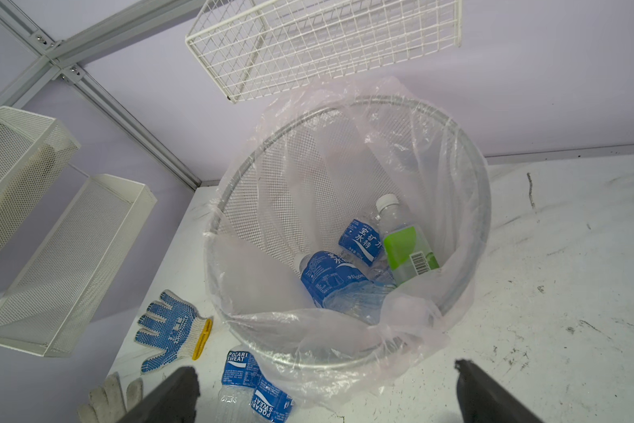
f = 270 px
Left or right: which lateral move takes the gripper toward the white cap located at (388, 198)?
right
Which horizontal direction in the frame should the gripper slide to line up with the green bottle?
right
